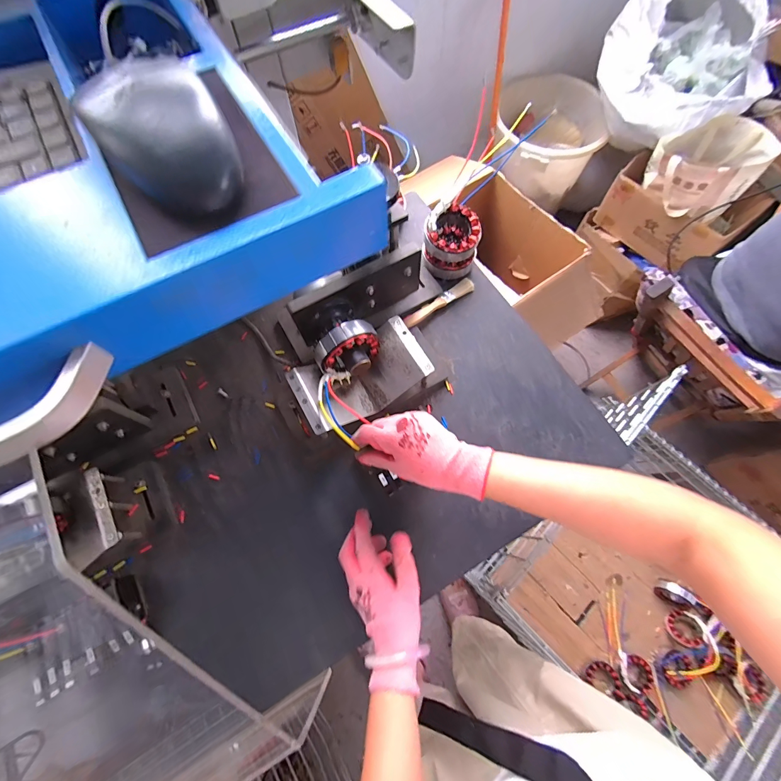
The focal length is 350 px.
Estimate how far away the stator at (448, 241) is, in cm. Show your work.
Edges: (449, 202), (449, 281)
True size ≈ 13.0 cm
Size in the image = 281 - 202 = 79 px
Distance = focal length × true size / size in the image = 350 × 13.0 / 79 = 57.6 cm
